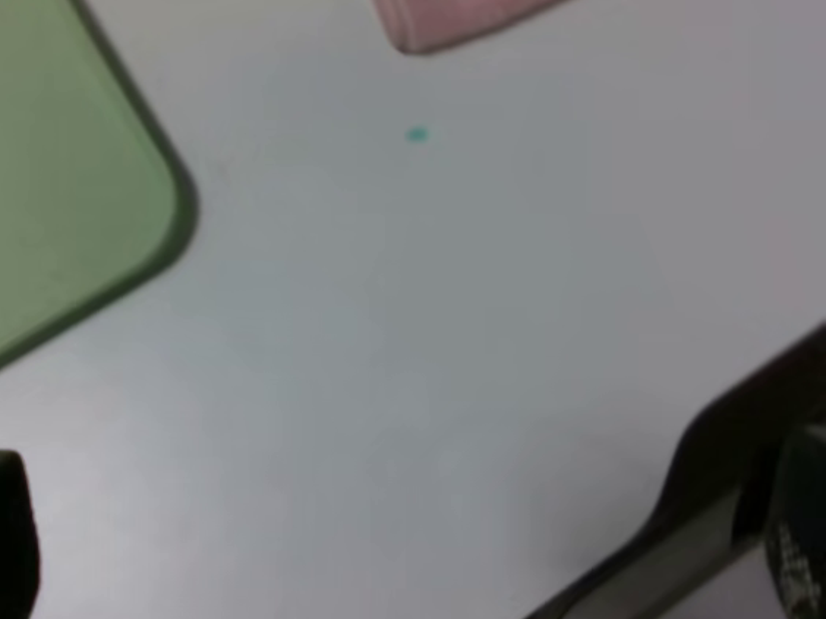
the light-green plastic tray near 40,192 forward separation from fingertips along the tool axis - 0.269 m
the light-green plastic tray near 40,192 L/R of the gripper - left
